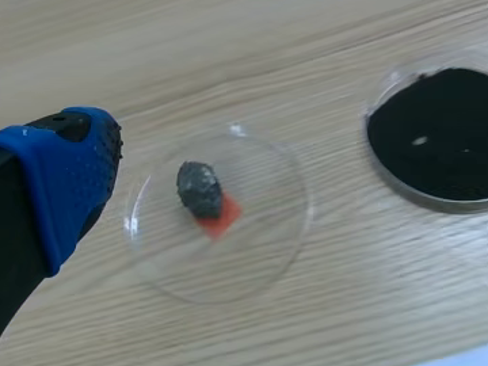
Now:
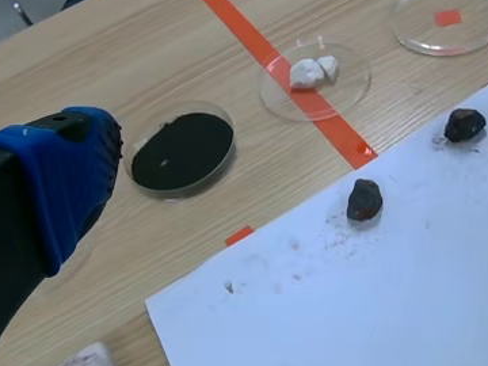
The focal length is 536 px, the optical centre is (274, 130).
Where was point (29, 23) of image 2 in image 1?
out of view
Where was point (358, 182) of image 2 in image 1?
out of view
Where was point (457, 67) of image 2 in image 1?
out of view
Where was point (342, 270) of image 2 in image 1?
out of view
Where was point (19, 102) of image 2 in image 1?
out of view
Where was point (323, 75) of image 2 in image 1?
out of view
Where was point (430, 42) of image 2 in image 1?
out of view
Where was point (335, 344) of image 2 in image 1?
out of view
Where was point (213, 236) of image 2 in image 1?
out of view
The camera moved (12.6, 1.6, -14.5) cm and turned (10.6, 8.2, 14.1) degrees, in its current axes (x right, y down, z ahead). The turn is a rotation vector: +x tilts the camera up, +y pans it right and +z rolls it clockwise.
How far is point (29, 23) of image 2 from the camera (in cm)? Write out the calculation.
Same point in image 1: out of view, so can't triangulate
Depth ≈ 100.9 cm
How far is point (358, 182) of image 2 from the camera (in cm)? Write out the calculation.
Same point in image 1: out of view, so can't triangulate
Depth ≈ 35.1 cm
